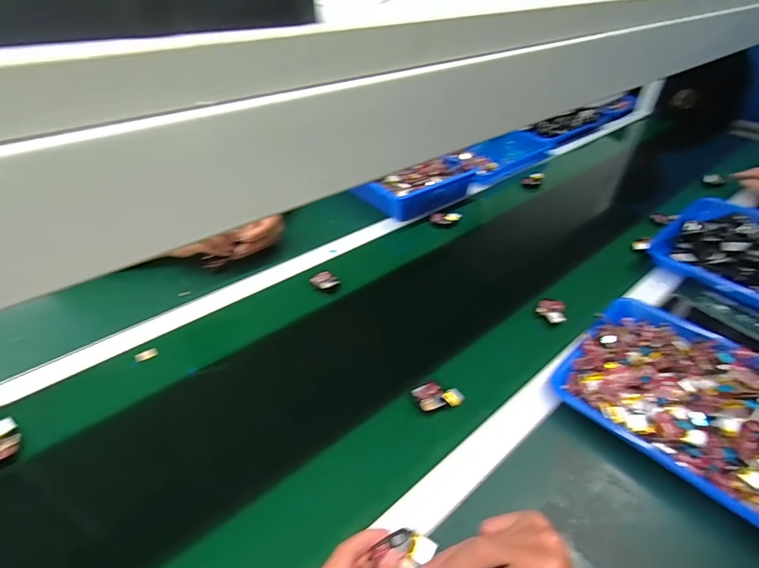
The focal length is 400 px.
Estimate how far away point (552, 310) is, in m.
0.62
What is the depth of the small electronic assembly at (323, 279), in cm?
68.7
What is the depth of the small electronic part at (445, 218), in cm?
85.0
